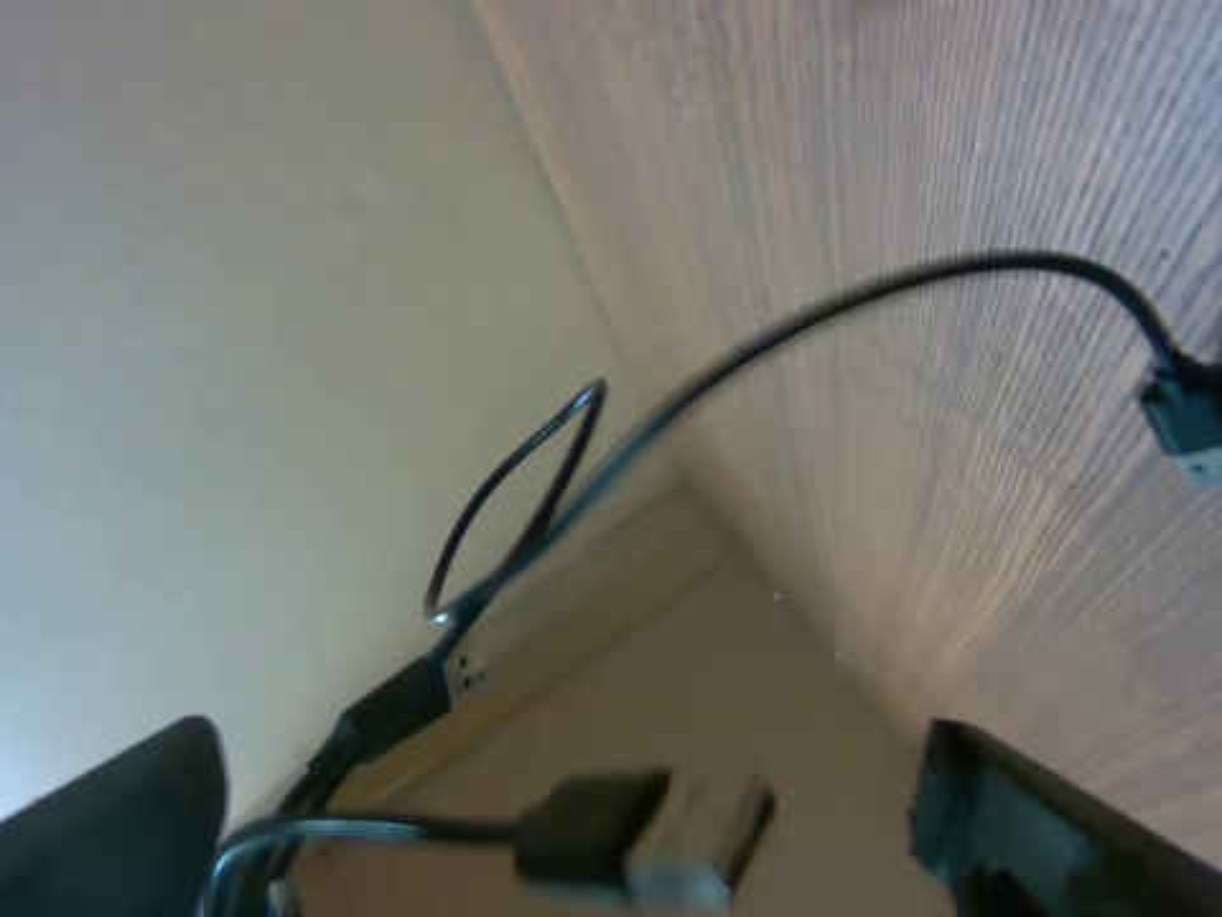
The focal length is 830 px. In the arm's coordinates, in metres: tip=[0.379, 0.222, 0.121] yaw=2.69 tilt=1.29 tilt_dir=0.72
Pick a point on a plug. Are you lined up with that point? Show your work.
Plug: at (1192, 398)
Where the gripper would land if lowered straight down: right of the image
Error right in the image ≈ 0.032 m, after correcting for the viewing angle (in raw pixels, the point is left of the landing spot)
Error up in the image ≈ -0.066 m
Image right, in the arm's axes = (cos(yaw), sin(yaw)) = (cos(2.69), sin(2.69)) = (-0.900, 0.436)
Image up, in the arm's axes = (-sin(yaw), cos(yaw)) = (-0.436, -0.900)
Move = error right × image right + error up × image up = 0.032 × (-0.900, 0.436) + (-0.066) × (-0.436, -0.900) = (0.000, 0.073) m
Target = tip + move = (0.379, 0.222) + (0.000, 0.073) = (0.379, 0.295) m
Length of the move = √(0.000² + 0.073²) = 0.073 m
Lined up (within 0.02 m)? 0.073 ≥ 0.02, so no
